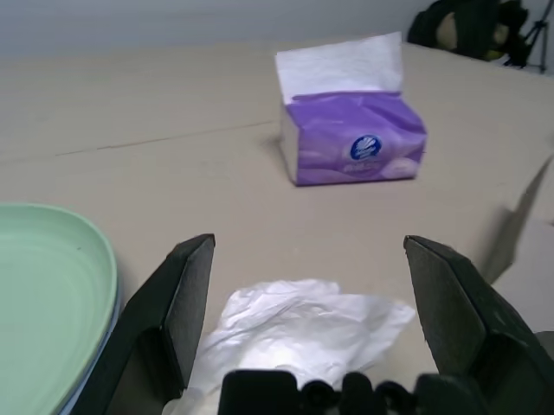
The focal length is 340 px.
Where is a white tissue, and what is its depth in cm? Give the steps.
Pixel: (368, 64)
Opposite edges: (280, 81), (401, 61)
Apparent size = sqrt((401 - 280)^2 + (81 - 61)^2) = 123 px
Physical size: about 11.5 cm
Distance = focal length * physical size / apparent size = 340 * 11.5 / 123 = 31.8 cm
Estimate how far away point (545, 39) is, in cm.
175.5
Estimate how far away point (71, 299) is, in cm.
18.7
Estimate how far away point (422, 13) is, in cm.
154.3
